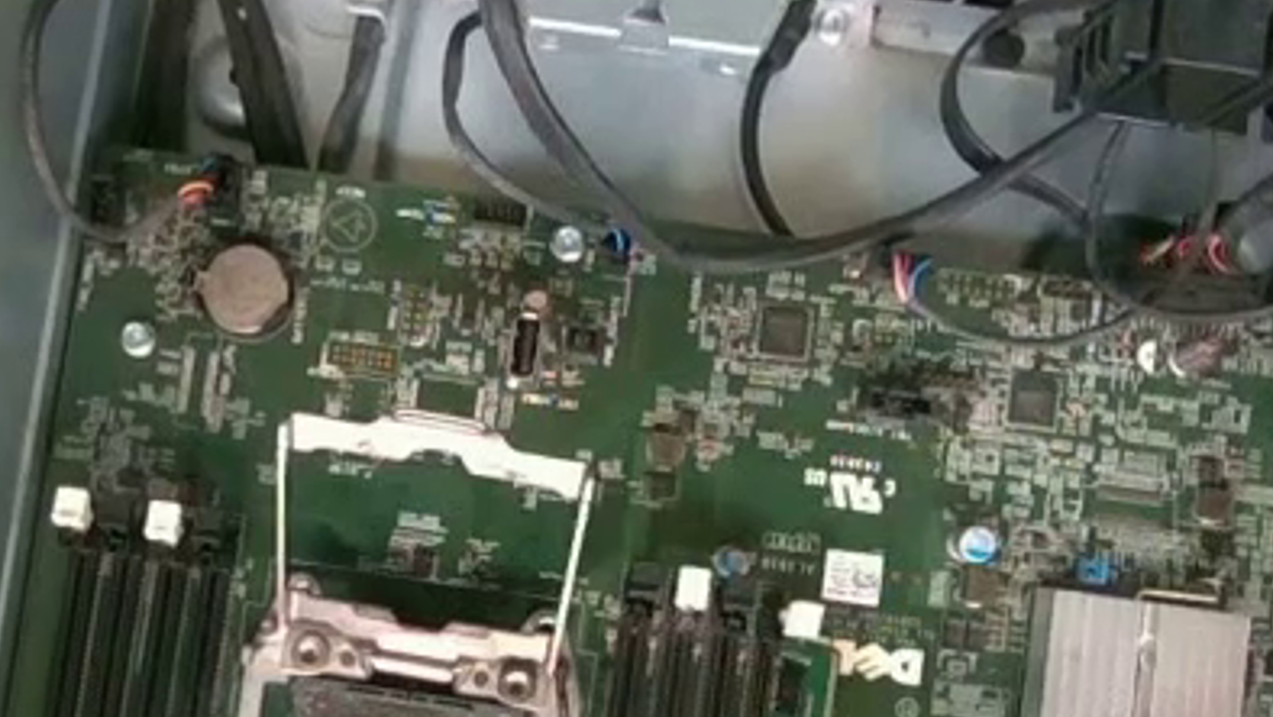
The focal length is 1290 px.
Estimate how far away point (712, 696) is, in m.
0.281
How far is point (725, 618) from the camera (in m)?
0.278
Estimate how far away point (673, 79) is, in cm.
30.9
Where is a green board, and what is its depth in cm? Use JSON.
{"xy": [777, 424], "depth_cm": 29.1}
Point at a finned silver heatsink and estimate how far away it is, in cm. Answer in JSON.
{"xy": [1135, 696], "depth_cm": 27.5}
